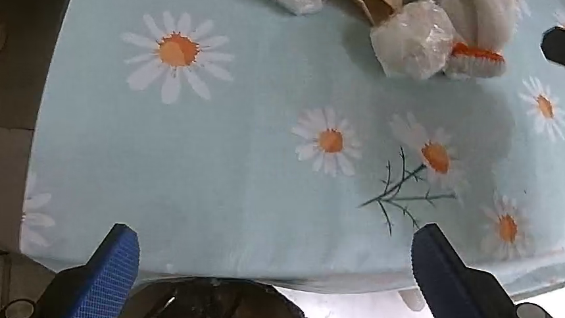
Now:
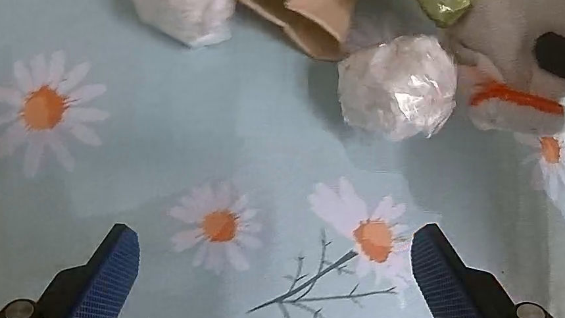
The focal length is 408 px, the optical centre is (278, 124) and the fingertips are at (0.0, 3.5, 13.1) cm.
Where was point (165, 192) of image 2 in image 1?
[287, 115]
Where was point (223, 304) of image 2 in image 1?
[339, 200]
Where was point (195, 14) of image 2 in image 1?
out of view
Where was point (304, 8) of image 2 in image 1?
out of view
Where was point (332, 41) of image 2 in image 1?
[389, 15]
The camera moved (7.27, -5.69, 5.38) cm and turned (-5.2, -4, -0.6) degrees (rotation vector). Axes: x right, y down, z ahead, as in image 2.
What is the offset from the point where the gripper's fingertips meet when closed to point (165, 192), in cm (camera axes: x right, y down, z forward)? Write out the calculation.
In image 1: (287, 115)
Lens distortion: small
Without the rotation = (287, 115) rotated by (5.2, 4, 0.6) degrees = (316, 78)
Shift in x = 316 - 165 = 151 px
Pixels from centre = 316 - 278 = 38 px
Depth = (focal length · move right - pixels from centre · move ahead) / shift = (408 · 7.27 - 38 · 5.38) / 151 = (2966.16 - 204.44) / 151 = 2761.72 / 151 = 18.3 cm
Right of the camera ≈ -5.3 cm
Down from the camera ≈ 3.2 cm
From the fingertips = (right, down, depth) - fingertips = (-5.3, 3.2, 18.3) - (0.0, 3.5, 13.1) = (-5.3, -0.3, 5.2) cm
Between the fingers? no
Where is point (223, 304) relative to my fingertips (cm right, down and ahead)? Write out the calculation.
In image 1: (339, 200)
Lens distortion: noticeable, but triangulation still works here
Without the rotation = (339, 200) rotated by (5.2, 4, 0.6) degrees = (367, 164)
Shift in x = 367 - 223 = 144 px
Pixels from centre = 367 - 278 = 89 px
Depth = (focal length · move right - pixels from centre · move ahead) / shift = (408 · 7.27 - 89 · 5.38) / 144 = (2966.16 - 478.82) / 144 = 2487.34 / 144 = 17.3 cm
Right of the camera ≈ -2.5 cm
Down from the camera ≈ 8.3 cm
From the fingertips = (right, down, depth) - fingertips = (-2.5, 8.3, 17.3) - (0.0, 3.5, 13.1) = (-2.5, 4.8, 4.2) cm
Between the fingers? no
